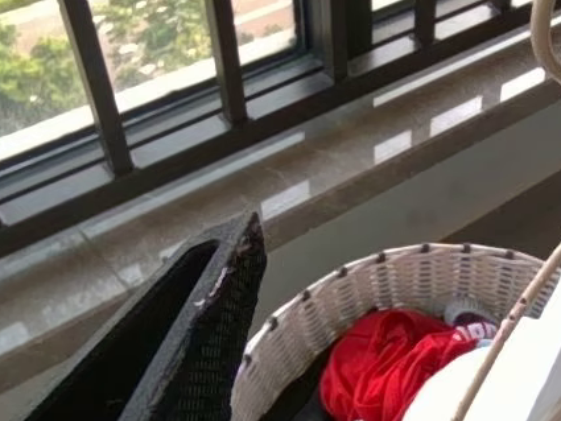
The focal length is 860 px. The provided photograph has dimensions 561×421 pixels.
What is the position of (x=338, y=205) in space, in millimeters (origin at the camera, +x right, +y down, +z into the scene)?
(66, -5, 963)

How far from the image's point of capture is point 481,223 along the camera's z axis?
1.18m

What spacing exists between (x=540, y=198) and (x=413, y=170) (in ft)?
1.05

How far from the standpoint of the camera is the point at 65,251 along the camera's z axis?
914 mm

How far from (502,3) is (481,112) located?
16.0 centimetres

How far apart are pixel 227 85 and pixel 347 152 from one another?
0.16 m

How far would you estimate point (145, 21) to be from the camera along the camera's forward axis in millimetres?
925

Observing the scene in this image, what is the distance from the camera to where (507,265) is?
2.550 feet

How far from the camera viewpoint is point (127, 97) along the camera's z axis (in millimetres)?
968

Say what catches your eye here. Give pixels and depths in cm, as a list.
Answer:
- round white woven laundry basket (338,320): 81.0 cm

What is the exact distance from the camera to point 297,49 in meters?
1.05

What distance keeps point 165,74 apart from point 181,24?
6.2cm

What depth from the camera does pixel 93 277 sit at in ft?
2.90

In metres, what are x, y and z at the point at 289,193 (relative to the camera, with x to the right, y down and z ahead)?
(0.013, -0.017, 0.949)

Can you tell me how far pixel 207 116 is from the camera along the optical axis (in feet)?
3.17

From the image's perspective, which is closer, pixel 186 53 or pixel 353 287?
pixel 353 287

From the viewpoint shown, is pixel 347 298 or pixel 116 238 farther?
pixel 116 238
